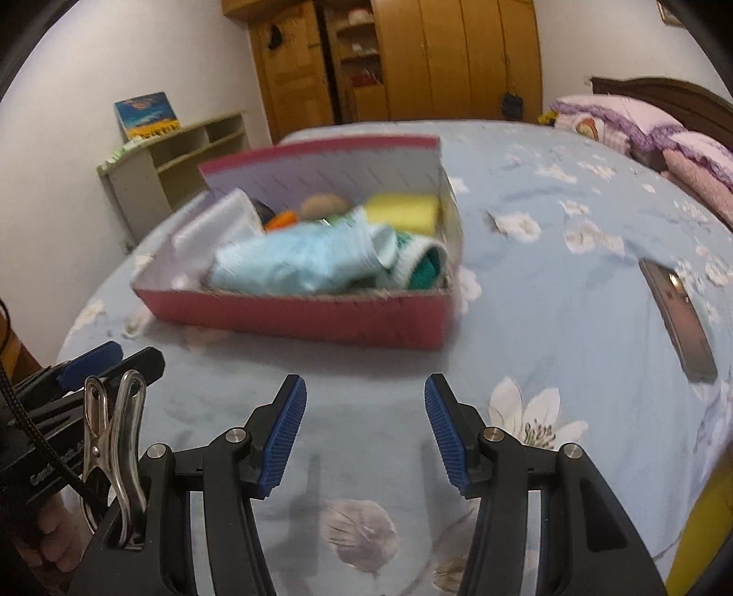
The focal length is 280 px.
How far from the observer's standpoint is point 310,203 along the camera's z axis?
0.802 ft

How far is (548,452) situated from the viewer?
2.60 inches

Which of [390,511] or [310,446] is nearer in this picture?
[390,511]

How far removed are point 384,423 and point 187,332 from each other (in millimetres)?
187

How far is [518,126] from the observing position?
0.940m

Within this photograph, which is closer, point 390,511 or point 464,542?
point 464,542

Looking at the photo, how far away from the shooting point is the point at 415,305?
0.488ft

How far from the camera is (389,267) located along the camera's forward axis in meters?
0.176

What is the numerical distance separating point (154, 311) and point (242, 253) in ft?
0.438

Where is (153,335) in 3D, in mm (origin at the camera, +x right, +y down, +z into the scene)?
(-205, 27, 214)

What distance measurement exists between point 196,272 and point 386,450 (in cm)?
20.2

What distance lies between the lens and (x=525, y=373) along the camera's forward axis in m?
0.148

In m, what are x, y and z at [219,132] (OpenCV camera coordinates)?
(-1.082, -1.291, 1.567)

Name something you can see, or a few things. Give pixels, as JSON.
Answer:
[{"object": "phone", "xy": [677, 316]}]

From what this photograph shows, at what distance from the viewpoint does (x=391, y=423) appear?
0.475 feet

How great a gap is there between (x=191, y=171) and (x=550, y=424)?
87.35 inches

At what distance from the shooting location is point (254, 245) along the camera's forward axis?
0.583 ft

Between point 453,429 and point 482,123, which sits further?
point 482,123
